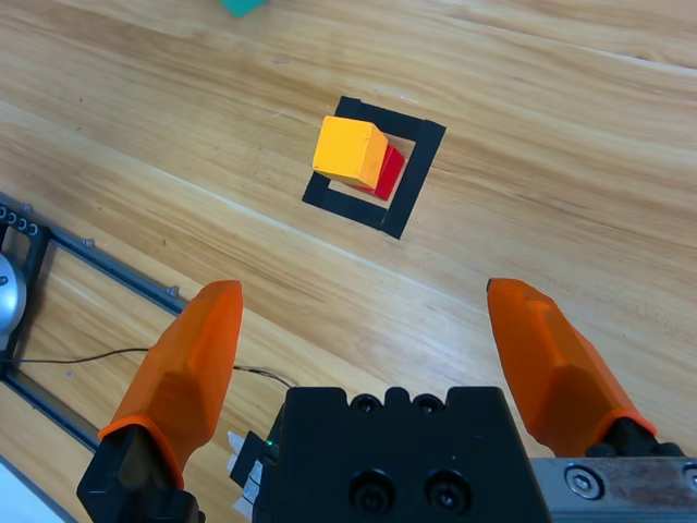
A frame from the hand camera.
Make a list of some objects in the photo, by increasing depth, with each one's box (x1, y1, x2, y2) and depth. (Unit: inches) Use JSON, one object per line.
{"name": "orange cube", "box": [313, 117, 388, 190], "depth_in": 11.9}
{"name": "red cube", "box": [354, 144, 405, 200], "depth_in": 13.8}
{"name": "black tape square", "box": [303, 97, 445, 239], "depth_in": 14.3}
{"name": "black metal frame", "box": [0, 193, 187, 452], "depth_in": 19.4}

